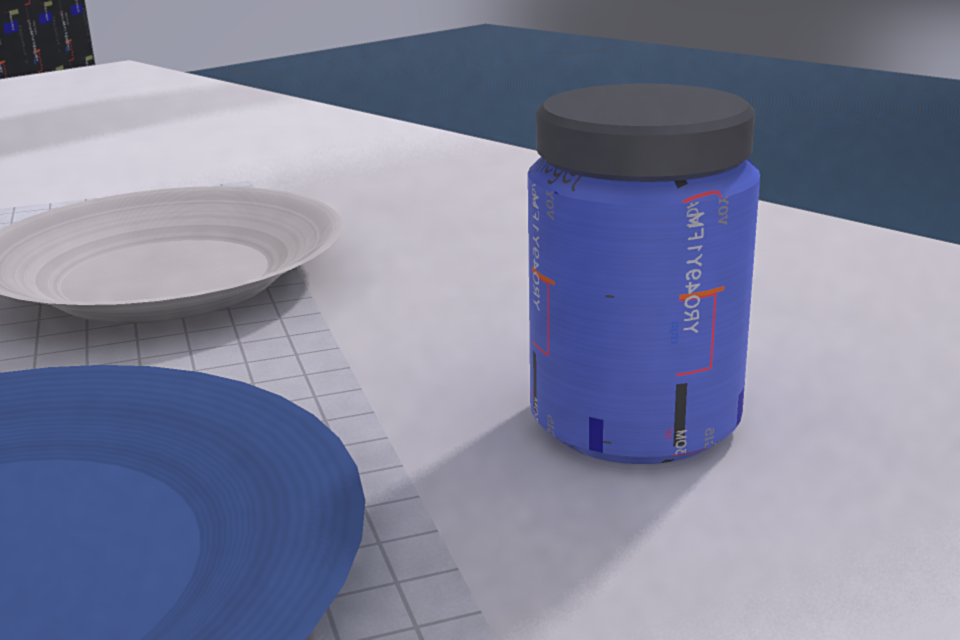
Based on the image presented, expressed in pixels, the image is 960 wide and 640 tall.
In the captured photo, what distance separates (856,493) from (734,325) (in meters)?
0.058

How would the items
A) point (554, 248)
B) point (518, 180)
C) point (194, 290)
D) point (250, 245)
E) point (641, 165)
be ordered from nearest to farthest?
point (641, 165) < point (554, 248) < point (194, 290) < point (250, 245) < point (518, 180)

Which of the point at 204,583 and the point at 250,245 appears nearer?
the point at 204,583

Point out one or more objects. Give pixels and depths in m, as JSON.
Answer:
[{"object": "jar", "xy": [641, 268], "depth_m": 0.295}]

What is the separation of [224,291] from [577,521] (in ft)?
0.599

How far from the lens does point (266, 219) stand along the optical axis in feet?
1.697

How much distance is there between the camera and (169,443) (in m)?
0.327

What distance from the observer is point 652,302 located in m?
0.298

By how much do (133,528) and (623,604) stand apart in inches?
5.19

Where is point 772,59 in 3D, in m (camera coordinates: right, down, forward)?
(1.370, -1.220, 5.102)

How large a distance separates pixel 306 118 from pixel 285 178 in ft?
0.526

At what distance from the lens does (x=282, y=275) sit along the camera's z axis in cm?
48.2

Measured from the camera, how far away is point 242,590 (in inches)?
10.06

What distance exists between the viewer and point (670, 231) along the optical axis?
0.290m

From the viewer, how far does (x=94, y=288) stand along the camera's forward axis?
46.2 cm

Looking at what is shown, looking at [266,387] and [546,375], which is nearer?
[546,375]

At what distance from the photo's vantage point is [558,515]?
30.1cm

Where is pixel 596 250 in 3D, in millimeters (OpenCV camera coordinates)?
(32, -19, 297)
